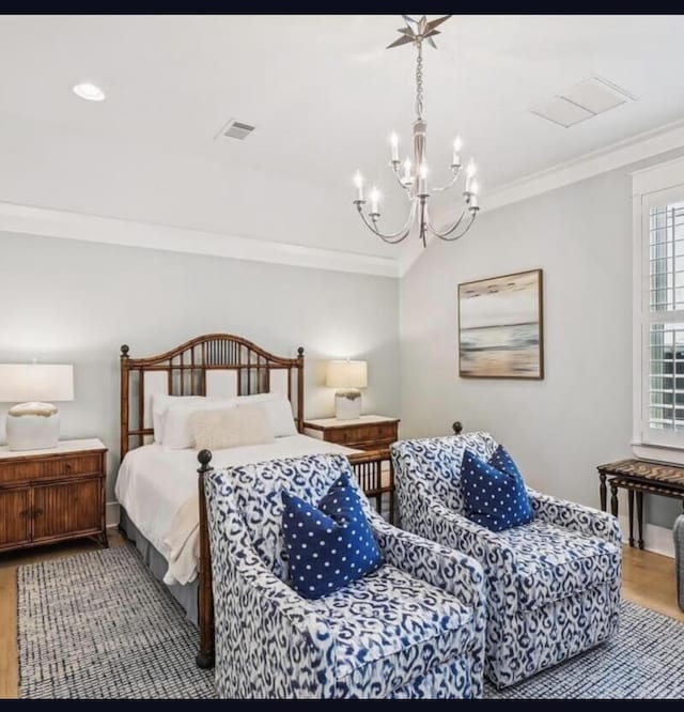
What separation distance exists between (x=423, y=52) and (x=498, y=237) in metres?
2.28

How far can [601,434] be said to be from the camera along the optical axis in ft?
12.4

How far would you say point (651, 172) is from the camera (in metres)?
3.49

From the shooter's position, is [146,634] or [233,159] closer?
[146,634]

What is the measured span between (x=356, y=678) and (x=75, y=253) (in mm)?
3620

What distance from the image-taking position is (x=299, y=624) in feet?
4.91

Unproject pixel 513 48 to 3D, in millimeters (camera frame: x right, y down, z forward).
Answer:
(860, -1540, 2527)

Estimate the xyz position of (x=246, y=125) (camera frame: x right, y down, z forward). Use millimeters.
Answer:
(-638, -1535, 3361)

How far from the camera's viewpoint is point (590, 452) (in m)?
3.85

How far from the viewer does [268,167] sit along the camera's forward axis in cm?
411

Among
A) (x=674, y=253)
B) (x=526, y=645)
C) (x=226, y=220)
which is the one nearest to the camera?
(x=526, y=645)

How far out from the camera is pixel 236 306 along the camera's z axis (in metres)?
4.62

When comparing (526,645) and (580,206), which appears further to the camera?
(580,206)

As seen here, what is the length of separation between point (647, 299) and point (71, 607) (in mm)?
4064

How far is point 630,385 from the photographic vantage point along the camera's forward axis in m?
3.62

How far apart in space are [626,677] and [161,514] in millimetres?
2296

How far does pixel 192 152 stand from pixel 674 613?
13.8ft

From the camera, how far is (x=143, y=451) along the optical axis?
3.71 metres

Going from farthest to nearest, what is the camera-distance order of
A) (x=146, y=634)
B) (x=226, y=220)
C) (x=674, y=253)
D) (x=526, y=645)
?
(x=226, y=220) > (x=674, y=253) > (x=146, y=634) > (x=526, y=645)

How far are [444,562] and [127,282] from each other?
10.9 ft

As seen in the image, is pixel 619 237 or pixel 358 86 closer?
pixel 358 86

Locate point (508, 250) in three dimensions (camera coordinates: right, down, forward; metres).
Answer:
(1.48, -0.94, 4.48)

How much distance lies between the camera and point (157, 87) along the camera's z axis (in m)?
2.87
